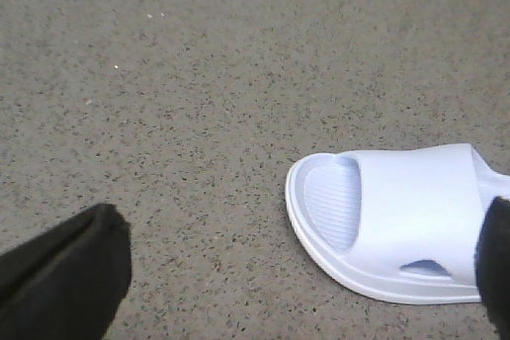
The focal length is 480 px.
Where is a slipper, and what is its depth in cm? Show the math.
Pixel: (389, 221)
Edges: (453, 144), (464, 302)
Size in the image = √((464 − 453)² + (302 − 144)²) = 158 px
Real size ≈ 10.0 cm
Depth = focal length × real size ÷ size in the image = 480 × 10.0 ÷ 158 = 30.4 cm
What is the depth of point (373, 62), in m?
0.46
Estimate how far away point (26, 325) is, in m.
0.07
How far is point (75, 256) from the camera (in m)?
0.08
